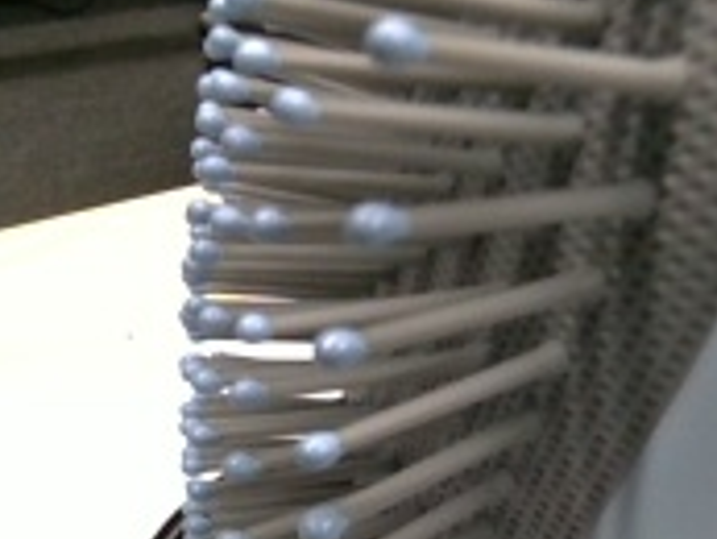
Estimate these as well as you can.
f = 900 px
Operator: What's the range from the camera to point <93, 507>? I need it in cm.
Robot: Somewhere near 25.6 cm.
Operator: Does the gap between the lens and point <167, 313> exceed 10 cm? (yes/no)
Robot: Yes.
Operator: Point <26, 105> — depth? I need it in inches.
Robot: Estimated at 61.1 in.
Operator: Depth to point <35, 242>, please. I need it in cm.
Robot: Somewhere near 37.0 cm.
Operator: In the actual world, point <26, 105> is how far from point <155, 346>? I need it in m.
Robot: Approximately 1.384 m.
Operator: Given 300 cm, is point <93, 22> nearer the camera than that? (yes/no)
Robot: Yes.
